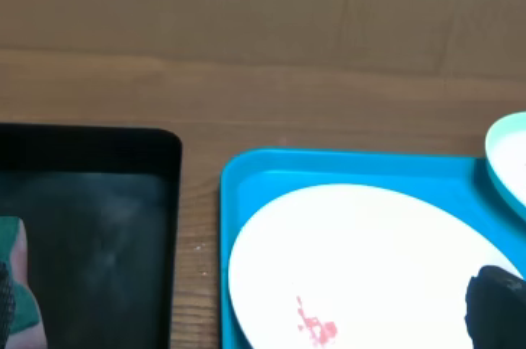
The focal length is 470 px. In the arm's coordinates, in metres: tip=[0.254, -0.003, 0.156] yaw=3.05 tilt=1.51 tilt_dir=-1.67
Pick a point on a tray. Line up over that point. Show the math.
Tray: pixel (444, 179)
Where the gripper would land: below the image
Gap right in the image ≈ 0.198 m
Gap up in the image ≈ 0.270 m
Image right, in the arm's axes = (cos(yaw), sin(yaw)) = (cos(3.05), sin(3.05)) = (-0.996, 0.091)
Image up, in the arm's axes = (-sin(yaw), cos(yaw)) = (-0.091, -0.996)
Move = gap right · image right + gap up · image up = 0.198 · (-0.996, 0.091) + 0.270 · (-0.091, -0.996) = (-0.222, -0.251) m
Goal = tip + move = (0.254, -0.003) + (-0.222, -0.251) = (0.032, -0.254) m
Length of the move = √((-0.222)² + (-0.251)²) = 0.335 m
Lined up already (within 0.02 m)? 0.335 ≥ 0.02, so no
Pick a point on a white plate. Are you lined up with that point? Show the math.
White plate: pixel (357, 261)
Where the gripper would land: below the image
Gap right in the image ≈ 0.095 m
Gap up in the image ≈ 0.163 m
Image right, in the arm's axes = (cos(yaw), sin(yaw)) = (cos(3.05), sin(3.05)) = (-0.996, 0.091)
Image up, in the arm's axes = (-sin(yaw), cos(yaw)) = (-0.091, -0.996)
Move = gap right · image right + gap up · image up = 0.095 · (-0.996, 0.091) + 0.163 · (-0.091, -0.996) = (-0.109, -0.154) m
Goal = tip + move = (0.254, -0.003) + (-0.109, -0.154) = (0.145, -0.157) m
Length of the move = √((-0.109)² + (-0.154)²) = 0.189 m
Lined up (within 0.02 m)? 0.189 ≥ 0.02, so no
